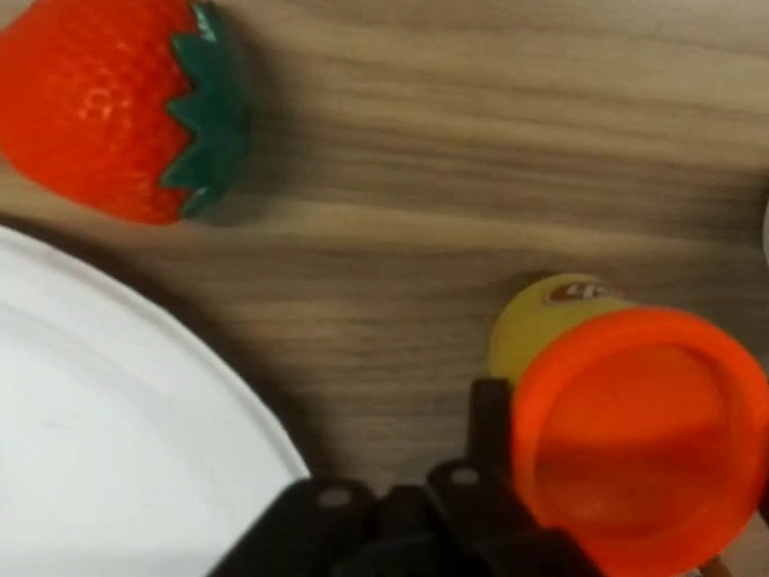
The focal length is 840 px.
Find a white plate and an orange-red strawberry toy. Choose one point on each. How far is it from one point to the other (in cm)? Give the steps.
White plate: pixel (50, 461), depth ≈ 20.6 cm
Orange-red strawberry toy: pixel (100, 83), depth ≈ 14.0 cm
Gap in the image plane ≈ 8.5 cm
Depth gap = 20.6 - 14.0 = 6.6 cm
Total distance = √(gap in the image plane² + depth gap²) = √(8.5² + 6.6²) = 10.8 cm
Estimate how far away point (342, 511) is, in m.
0.113
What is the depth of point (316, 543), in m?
0.106
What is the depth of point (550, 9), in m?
0.183
